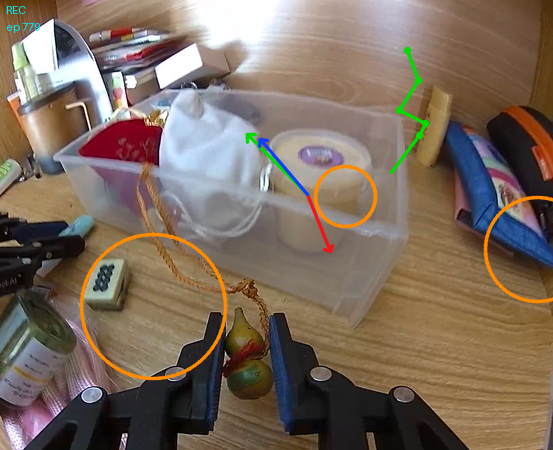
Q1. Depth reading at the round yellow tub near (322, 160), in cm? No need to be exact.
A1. 16

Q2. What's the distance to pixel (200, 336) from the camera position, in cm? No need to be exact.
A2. 15

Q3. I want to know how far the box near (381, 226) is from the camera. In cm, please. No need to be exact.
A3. 11

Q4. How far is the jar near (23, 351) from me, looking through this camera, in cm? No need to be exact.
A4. 7

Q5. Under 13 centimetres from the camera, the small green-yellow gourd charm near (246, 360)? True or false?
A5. True.

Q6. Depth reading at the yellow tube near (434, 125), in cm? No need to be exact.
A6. 27

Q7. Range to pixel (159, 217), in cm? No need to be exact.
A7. 17

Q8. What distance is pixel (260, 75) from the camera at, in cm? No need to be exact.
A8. 34

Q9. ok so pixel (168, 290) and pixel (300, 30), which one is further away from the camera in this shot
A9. pixel (300, 30)

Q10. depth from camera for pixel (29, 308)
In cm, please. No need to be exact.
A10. 8

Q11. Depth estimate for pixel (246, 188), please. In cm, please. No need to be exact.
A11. 12

